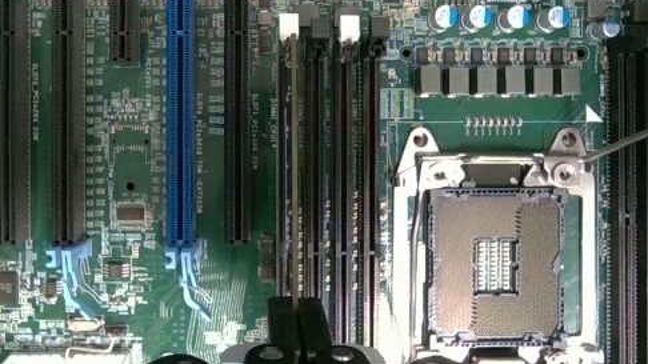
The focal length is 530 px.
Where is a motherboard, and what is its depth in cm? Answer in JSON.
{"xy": [131, 152], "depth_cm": 19.5}
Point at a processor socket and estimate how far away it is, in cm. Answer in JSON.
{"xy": [496, 264], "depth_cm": 19.5}
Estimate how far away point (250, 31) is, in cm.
19.2
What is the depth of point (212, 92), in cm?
19.5
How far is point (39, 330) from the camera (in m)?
0.194
